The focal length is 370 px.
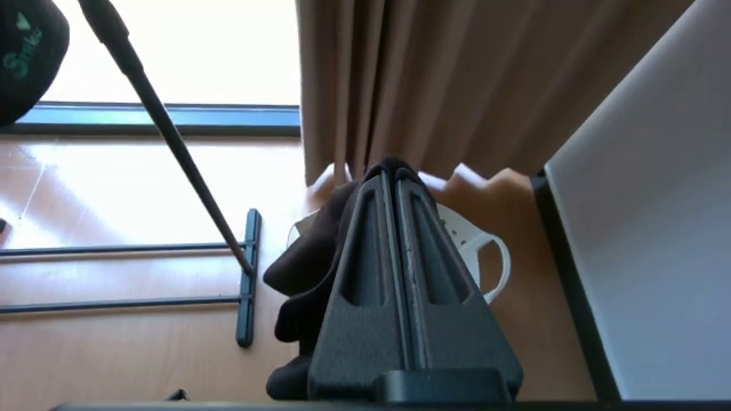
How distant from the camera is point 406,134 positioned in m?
1.045

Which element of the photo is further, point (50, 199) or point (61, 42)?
point (50, 199)

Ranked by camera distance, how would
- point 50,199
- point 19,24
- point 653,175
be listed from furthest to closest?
point 50,199 > point 653,175 > point 19,24

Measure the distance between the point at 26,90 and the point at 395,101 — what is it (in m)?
0.712

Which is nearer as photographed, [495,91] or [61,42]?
[61,42]

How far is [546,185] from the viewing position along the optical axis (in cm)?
131.0

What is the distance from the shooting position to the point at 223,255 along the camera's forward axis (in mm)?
1153

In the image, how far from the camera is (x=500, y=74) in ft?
2.975

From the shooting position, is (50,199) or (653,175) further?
(50,199)

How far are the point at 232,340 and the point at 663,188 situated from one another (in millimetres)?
1151

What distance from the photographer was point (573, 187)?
3.791 feet

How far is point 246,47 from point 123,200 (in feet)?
2.112

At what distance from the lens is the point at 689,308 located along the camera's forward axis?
773 mm

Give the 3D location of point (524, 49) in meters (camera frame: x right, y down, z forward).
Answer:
(0.382, -0.362, 0.867)

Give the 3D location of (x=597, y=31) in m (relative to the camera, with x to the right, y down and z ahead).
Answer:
(0.534, -0.390, 0.832)

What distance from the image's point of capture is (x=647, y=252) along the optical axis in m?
0.882

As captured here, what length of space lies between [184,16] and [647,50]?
1.233m

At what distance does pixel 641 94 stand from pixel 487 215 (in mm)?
575

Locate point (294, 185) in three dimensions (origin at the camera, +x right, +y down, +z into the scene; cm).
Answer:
(-23.7, -6.3, 129.1)

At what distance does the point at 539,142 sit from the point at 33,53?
1.275m

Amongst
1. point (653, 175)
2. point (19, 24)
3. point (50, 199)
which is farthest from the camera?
point (50, 199)

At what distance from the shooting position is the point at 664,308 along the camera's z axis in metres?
0.833

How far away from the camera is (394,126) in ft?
3.349
